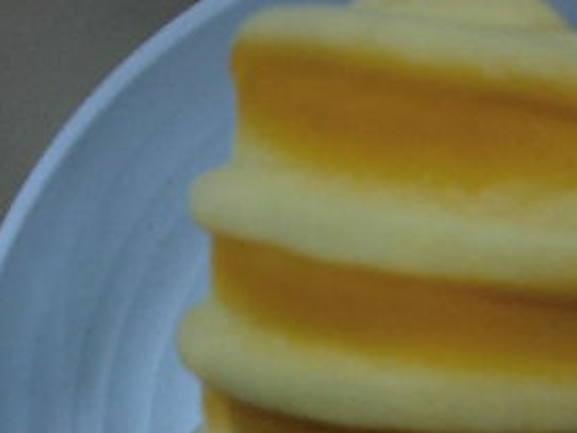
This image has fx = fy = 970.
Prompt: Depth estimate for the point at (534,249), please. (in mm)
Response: Approximately 95 millimeters

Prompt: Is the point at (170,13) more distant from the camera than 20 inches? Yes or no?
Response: No

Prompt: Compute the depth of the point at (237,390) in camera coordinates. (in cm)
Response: Approximately 10.3 centimeters

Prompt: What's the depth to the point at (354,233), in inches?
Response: Approximately 3.8 inches

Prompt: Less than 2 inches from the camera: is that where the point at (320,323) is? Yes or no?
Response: No

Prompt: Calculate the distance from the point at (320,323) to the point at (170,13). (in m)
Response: Approximately 0.092 meters

